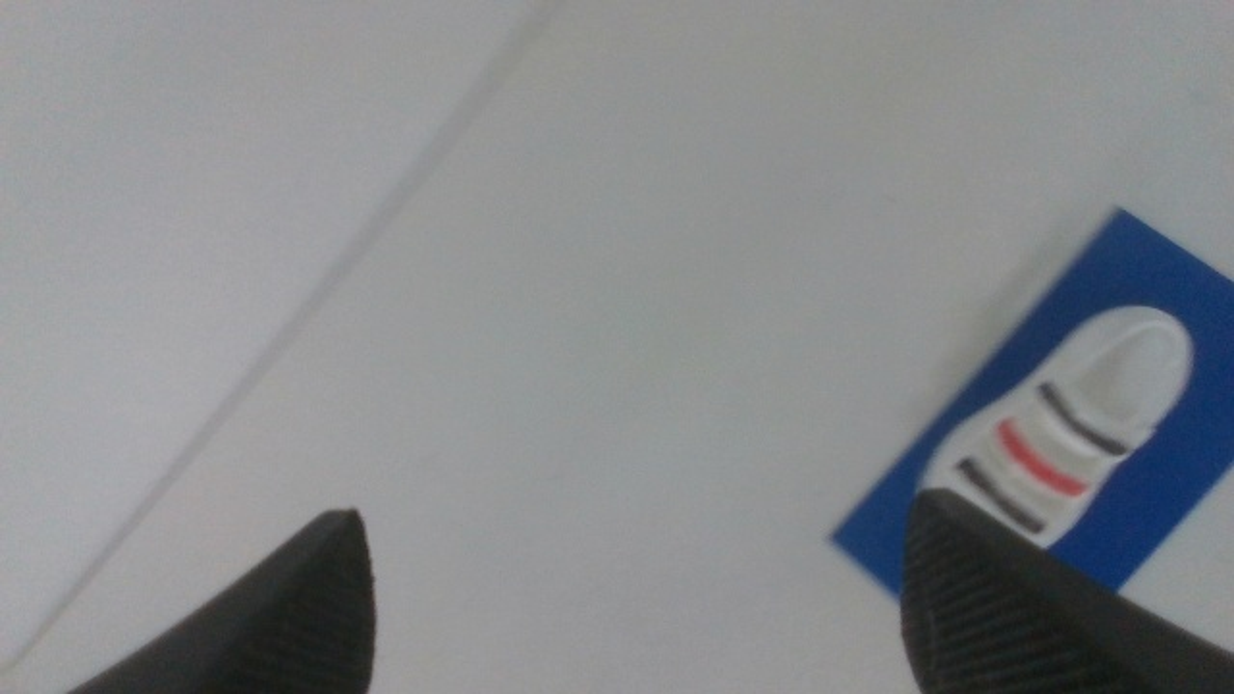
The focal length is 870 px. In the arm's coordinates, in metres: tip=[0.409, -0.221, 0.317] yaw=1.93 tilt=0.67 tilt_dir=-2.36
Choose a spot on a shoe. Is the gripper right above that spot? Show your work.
Shoe: at (1051, 434)
Spot straight below the gripper: (848, 542)
Offset right in the picture ≈ 0.087 m
Offset up in the picture ≈ 0.040 m
Picture right, in the arm's axes = (cos(yaw), sin(yaw)) = (cos(1.93), sin(1.93)) = (-0.352, 0.936)
Picture up, in the arm's axes = (-sin(yaw), cos(yaw)) = (-0.936, -0.352)
Move = offset right × picture right + offset up × picture up = 0.087 × (-0.352, 0.936) + 0.040 × (-0.936, -0.352) = (-0.068, 0.067) m
Target = tip + move = (0.409, -0.221) + (-0.068, 0.067) = (0.341, -0.154) m
Length of the move = √((-0.068)² + 0.067²) = 0.095 m
Lined up (within 0.02 m)? 0.095 ≥ 0.02, so no
